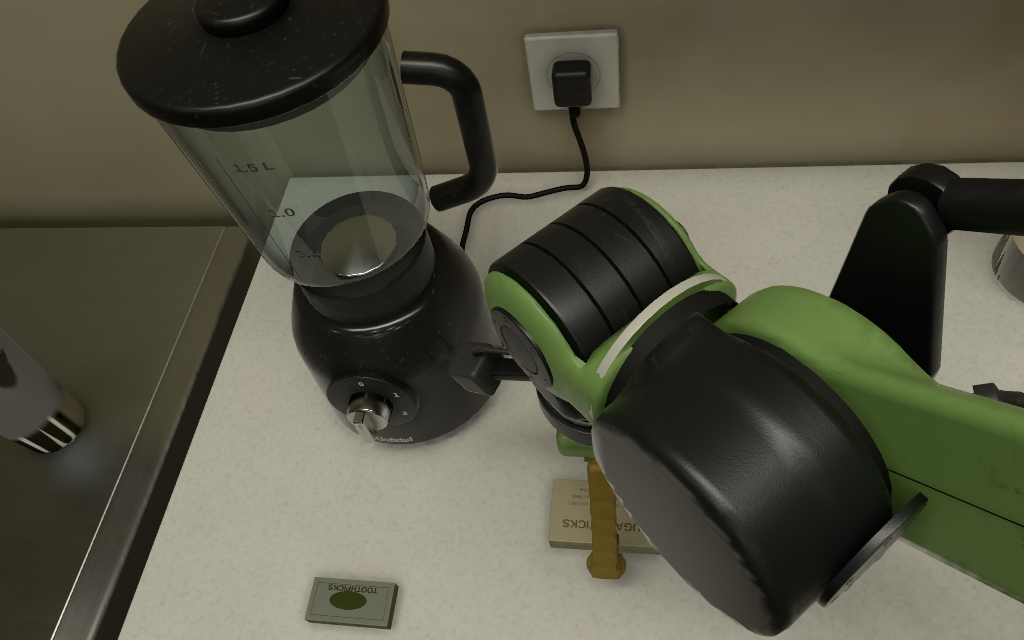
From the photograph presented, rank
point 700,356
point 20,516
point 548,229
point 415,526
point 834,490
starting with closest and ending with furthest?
point 834,490 → point 700,356 → point 548,229 → point 415,526 → point 20,516

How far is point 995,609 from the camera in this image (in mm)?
518

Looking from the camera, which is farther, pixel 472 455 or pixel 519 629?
pixel 472 455

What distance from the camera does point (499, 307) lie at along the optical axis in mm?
321

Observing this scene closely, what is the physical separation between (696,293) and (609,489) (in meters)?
0.19

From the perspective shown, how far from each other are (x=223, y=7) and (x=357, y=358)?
0.846ft

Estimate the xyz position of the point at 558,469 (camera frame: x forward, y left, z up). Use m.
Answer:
(0.620, -0.039, -0.124)

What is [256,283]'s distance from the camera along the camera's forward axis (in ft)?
2.57

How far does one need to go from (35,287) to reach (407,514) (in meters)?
0.61

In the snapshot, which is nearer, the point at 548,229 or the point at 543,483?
the point at 548,229

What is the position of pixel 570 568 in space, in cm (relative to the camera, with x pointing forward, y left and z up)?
(57.3, -4.5, -19.1)

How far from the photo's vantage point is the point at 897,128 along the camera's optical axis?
2.361 ft

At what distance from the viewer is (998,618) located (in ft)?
1.69

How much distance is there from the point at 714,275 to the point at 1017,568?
5.46 inches

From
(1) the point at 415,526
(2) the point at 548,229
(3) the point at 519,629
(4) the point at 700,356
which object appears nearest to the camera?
(4) the point at 700,356

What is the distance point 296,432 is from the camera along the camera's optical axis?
0.68 m

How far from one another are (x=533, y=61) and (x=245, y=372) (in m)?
0.40

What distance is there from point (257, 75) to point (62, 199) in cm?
74.3

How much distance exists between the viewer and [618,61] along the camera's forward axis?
0.68 metres

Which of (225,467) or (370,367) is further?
(225,467)

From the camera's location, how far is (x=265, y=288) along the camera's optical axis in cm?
77.6

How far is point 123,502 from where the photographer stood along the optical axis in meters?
0.73

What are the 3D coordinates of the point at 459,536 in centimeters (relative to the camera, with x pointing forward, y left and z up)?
(60.0, 4.2, -17.4)
